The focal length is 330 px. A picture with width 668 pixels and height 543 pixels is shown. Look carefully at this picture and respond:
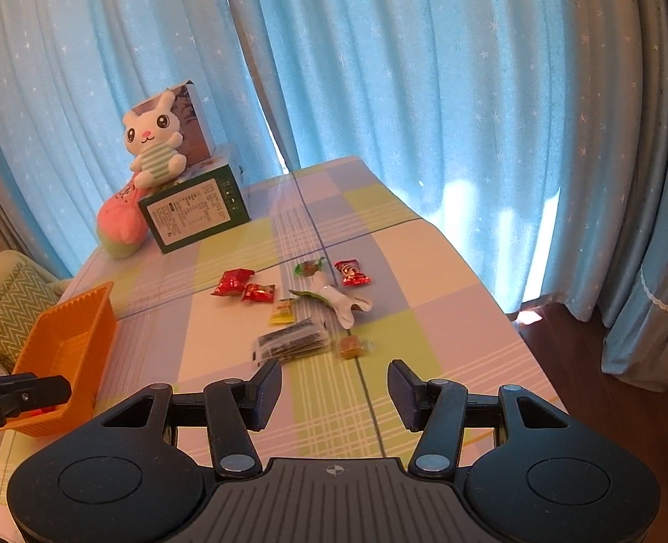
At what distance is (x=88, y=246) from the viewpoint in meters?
1.181

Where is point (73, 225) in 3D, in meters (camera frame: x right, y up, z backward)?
(-1.123, 0.214, -1.106)

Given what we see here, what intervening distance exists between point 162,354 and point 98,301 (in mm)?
199

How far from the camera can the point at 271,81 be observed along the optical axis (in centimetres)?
73.0

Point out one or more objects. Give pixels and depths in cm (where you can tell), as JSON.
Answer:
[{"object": "floor", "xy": [573, 357], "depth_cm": 102.3}, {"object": "dark packet", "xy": [291, 337], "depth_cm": 35.9}, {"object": "cushion", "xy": [6, 308]}]

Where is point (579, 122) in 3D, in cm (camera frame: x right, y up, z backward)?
(73.5, 46.1, -72.8)

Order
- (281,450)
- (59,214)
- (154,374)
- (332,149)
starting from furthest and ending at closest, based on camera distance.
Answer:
(59,214) > (332,149) > (154,374) > (281,450)

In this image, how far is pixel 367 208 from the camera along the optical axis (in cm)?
58.8

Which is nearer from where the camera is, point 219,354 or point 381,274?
point 219,354

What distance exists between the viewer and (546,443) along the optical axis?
54 mm

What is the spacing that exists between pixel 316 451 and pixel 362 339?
0.138 m

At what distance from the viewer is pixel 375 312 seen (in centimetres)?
39.3

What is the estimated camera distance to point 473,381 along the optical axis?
0.945 ft

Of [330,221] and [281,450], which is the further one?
[330,221]

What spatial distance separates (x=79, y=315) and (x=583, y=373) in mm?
1524

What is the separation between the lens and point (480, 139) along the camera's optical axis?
82.4 centimetres

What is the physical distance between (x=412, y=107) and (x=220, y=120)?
0.507m

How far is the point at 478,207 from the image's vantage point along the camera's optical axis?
0.950m
